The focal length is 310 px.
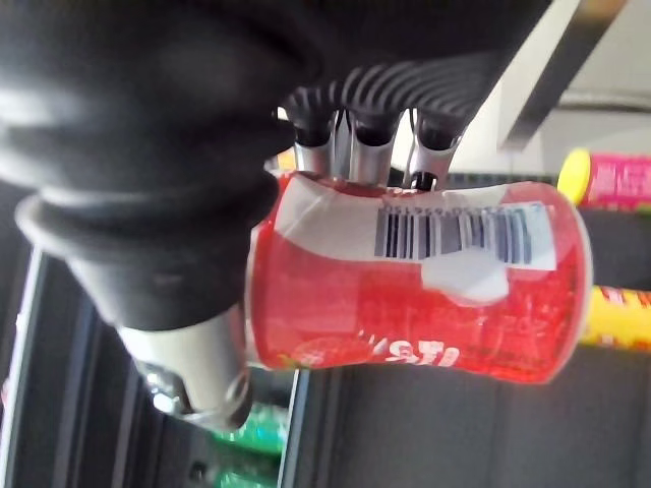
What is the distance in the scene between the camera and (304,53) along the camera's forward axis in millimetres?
49

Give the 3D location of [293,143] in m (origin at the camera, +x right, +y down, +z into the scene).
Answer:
(-0.005, -0.023, 0.063)

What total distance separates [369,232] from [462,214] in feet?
0.093

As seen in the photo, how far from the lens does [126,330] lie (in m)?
0.063

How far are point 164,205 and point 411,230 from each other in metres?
0.067

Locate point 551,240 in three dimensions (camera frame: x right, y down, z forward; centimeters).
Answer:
(6.5, -0.4, 8.5)

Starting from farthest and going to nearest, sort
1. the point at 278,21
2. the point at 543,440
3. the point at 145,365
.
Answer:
the point at 543,440, the point at 145,365, the point at 278,21

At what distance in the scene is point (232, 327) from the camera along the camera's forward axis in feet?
0.231

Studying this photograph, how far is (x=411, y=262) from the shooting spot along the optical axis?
0.288 ft

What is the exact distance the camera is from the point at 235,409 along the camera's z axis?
8.1cm

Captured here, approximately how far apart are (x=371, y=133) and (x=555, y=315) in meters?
0.083

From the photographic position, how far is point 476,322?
0.085 metres

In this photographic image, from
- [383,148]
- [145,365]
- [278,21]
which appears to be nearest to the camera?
[278,21]

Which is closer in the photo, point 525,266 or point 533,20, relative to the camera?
point 533,20

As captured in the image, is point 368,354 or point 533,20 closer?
point 533,20

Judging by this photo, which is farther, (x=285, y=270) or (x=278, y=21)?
(x=285, y=270)

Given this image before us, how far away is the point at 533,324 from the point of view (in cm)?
8.4

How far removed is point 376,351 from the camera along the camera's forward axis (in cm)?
9.0

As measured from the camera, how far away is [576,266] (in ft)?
0.271

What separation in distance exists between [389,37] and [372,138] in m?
0.070

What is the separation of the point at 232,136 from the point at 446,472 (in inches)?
23.39

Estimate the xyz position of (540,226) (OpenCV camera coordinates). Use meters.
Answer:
(0.063, -0.008, 0.087)

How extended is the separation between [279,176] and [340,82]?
1.28 inches
